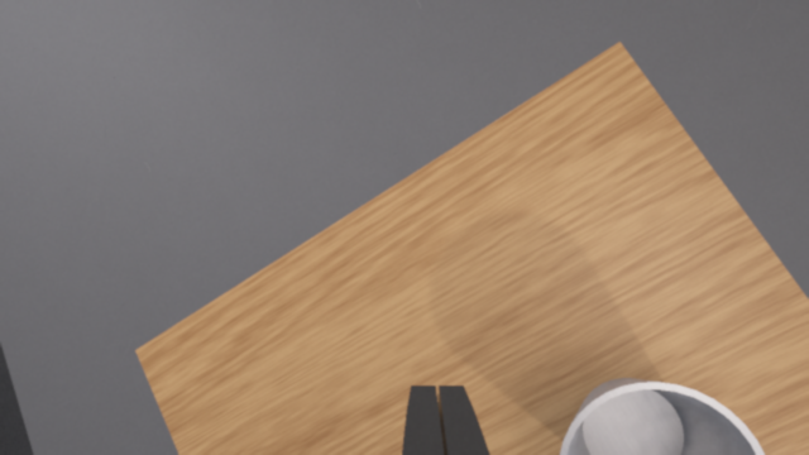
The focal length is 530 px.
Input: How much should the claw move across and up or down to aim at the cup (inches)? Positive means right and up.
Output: 5.5, -4.6
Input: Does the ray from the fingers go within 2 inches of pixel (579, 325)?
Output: No
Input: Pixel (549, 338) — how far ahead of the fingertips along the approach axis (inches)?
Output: 7.0
